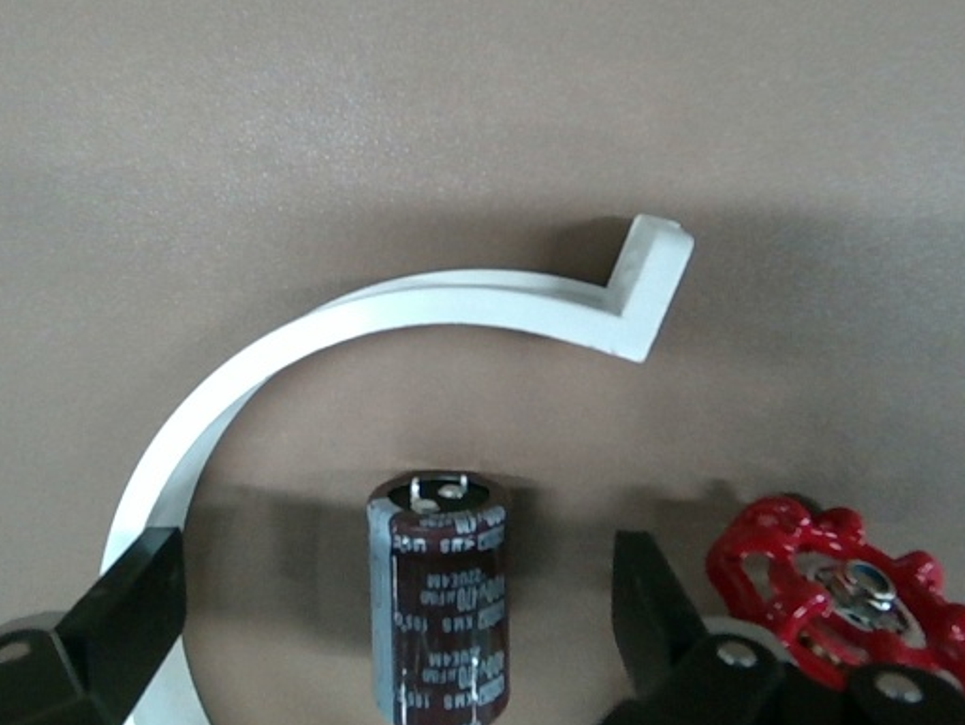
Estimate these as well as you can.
Please estimate the fingertips' distance from the red valve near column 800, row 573.
Answer: 83 mm
Homework: given the wrist camera view, must the robot's hand move up or down to point directly at the capacitor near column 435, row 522?
Answer: up
How far should the hand move laterally to line up with the capacitor?
Answer: 9 mm right
